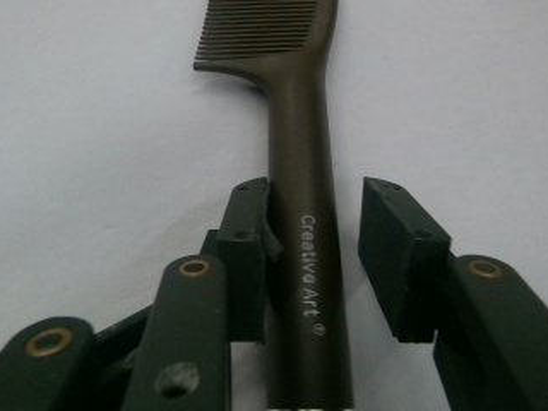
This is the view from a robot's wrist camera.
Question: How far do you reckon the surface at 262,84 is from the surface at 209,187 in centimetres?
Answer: 3.6 cm

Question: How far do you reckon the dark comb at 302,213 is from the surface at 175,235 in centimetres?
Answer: 4.4 cm

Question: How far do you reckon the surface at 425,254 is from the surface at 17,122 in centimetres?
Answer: 13.6 cm

